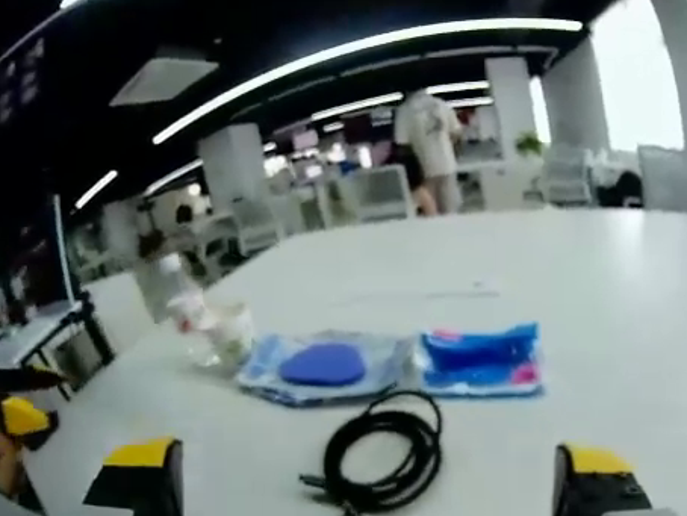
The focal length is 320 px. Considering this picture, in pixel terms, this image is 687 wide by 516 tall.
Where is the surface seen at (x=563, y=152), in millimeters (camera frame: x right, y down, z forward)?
(2099, -1134, 2494)

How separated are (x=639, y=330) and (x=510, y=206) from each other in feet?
9.456

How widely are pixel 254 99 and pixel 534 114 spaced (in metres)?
4.694

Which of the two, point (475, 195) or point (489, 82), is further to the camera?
point (489, 82)

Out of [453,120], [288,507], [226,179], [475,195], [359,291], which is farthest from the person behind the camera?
[226,179]

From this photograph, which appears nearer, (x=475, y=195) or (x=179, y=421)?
(x=179, y=421)

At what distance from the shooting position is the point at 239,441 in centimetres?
28.4

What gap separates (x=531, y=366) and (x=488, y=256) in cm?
37.1

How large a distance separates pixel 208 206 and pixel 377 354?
231.04 inches

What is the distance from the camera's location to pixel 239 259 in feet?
11.647

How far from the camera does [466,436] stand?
0.230 metres

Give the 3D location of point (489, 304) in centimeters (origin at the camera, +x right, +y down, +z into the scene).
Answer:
(21.4, 6.5, 43.5)

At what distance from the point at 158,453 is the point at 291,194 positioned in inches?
148.22

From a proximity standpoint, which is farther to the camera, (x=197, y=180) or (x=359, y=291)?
(x=197, y=180)

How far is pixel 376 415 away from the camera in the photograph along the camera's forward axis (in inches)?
10.85

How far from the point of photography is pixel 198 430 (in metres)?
0.310

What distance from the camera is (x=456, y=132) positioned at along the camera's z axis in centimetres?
251.4

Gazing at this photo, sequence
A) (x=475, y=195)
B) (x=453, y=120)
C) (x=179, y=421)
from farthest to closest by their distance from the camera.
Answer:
(x=475, y=195), (x=453, y=120), (x=179, y=421)

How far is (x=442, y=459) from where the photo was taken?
21.4 cm

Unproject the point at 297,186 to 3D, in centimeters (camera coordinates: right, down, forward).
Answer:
(-55.9, -87.0, 381.6)

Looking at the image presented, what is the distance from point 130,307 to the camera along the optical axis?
175.8 centimetres

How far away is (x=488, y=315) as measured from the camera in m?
0.409

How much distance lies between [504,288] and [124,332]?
2078 millimetres
